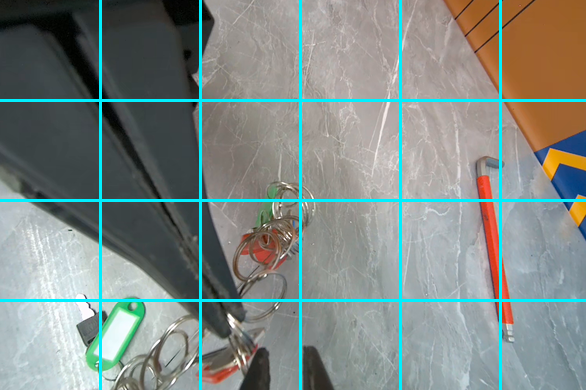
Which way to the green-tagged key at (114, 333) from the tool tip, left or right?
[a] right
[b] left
b

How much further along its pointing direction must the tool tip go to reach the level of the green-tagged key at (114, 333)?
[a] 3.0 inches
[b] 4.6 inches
a

